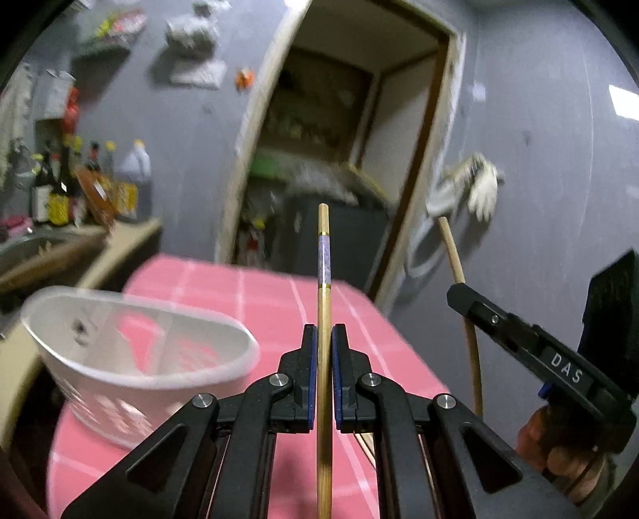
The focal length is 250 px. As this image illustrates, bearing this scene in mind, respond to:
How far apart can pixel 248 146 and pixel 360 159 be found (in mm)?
1419

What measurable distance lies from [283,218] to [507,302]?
4.394 feet

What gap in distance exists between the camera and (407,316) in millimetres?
1103

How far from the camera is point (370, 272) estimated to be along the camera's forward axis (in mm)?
1460

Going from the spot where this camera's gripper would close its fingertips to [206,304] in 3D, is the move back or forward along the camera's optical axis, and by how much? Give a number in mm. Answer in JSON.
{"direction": "forward", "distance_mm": 220}

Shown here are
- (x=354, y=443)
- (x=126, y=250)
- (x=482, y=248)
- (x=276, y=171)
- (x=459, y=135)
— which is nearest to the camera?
(x=354, y=443)

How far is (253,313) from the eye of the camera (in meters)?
0.370

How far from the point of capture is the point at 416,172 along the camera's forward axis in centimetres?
95.5

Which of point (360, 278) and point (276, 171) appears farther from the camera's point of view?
point (276, 171)

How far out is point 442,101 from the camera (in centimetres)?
79.1

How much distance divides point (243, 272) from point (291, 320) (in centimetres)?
16.4

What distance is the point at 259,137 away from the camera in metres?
1.761

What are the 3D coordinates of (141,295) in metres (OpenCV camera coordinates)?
(-0.281, 0.041, 0.307)

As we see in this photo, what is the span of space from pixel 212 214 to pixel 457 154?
1002 mm

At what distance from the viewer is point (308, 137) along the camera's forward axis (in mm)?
1877

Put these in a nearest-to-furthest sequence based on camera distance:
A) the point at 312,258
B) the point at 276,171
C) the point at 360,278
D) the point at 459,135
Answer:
the point at 459,135 → the point at 312,258 → the point at 360,278 → the point at 276,171

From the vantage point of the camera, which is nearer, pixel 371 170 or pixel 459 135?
pixel 459 135

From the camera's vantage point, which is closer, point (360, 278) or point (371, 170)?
point (360, 278)

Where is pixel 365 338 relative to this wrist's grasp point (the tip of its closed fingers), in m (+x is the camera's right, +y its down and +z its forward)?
(0.075, 0.083, 0.273)

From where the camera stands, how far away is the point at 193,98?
1.797 ft

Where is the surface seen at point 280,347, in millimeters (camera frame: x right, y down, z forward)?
(-57, 109, 329)

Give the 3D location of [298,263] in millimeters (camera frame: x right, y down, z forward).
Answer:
(-115, -33, 1273)

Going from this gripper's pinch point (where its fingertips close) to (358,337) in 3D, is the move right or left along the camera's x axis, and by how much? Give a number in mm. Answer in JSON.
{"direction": "right", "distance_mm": 63}

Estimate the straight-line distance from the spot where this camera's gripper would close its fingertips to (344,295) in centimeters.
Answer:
40.3

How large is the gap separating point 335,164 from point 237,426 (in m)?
2.213

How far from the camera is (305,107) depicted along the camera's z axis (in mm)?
1755

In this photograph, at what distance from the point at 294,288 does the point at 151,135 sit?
0.673 m
